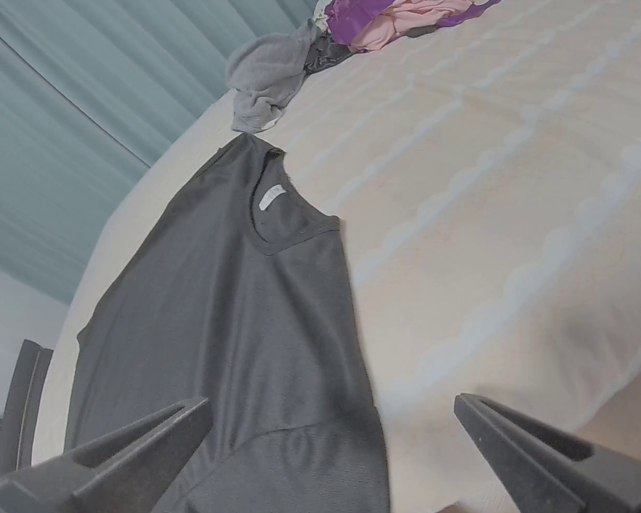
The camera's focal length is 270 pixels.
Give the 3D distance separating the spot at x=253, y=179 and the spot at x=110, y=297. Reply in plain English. The straight-line distance between the spot at x=253, y=179 and the spot at x=110, y=297 is 40.2 cm.
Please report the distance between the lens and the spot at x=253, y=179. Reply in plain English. From the lens, the spot at x=253, y=179 is about 32.1 cm away.
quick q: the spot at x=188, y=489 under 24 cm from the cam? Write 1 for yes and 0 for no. 1
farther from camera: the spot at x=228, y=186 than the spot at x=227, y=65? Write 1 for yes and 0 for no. 0
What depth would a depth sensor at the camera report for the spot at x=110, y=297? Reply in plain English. The camera is separated from the spot at x=110, y=297 by 45.1 cm.
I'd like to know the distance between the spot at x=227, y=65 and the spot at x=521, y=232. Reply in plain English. The distance from the spot at x=227, y=65 to the spot at x=521, y=232 is 57.6 cm.
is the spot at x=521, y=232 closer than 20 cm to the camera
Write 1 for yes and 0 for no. 1
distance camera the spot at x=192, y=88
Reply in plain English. The camera is separated from the spot at x=192, y=88 by 130.0 cm.
